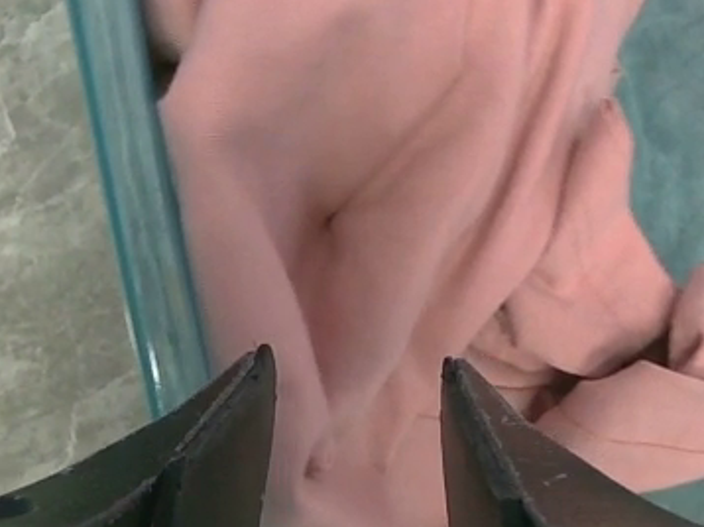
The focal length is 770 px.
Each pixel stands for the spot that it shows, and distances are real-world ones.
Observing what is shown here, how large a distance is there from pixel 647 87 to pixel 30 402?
28.5 centimetres

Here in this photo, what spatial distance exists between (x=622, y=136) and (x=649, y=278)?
5.2cm

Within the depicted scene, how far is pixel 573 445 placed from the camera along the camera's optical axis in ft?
0.838

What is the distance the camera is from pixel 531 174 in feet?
0.808

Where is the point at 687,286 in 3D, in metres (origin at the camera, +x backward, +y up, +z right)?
(-0.264, -0.008, 0.118)

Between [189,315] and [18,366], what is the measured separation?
9.1 centimetres

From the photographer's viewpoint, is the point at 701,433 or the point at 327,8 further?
the point at 701,433

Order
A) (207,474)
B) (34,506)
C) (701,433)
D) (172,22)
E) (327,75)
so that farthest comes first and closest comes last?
(701,433), (327,75), (172,22), (207,474), (34,506)

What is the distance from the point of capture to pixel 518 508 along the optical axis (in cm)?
7.6

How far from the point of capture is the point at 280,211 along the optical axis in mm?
205

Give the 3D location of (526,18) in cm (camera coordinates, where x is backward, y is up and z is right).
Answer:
(-23.7, 7.6, 5.4)

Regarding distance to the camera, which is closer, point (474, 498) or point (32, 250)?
point (474, 498)

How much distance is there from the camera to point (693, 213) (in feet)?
1.158

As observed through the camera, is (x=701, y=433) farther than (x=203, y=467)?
Yes

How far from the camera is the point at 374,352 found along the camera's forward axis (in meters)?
0.218

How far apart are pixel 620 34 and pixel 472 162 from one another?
0.093 m

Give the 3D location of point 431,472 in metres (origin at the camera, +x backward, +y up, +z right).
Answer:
(-0.276, -0.076, 0.029)

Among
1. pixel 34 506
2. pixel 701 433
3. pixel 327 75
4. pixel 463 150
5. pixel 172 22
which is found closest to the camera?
pixel 34 506

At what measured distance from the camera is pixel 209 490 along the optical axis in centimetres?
9.9

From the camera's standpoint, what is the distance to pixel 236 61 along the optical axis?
17.0 cm

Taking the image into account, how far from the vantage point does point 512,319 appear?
0.264 metres

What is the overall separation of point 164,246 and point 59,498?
90 millimetres

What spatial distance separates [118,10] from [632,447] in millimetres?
201
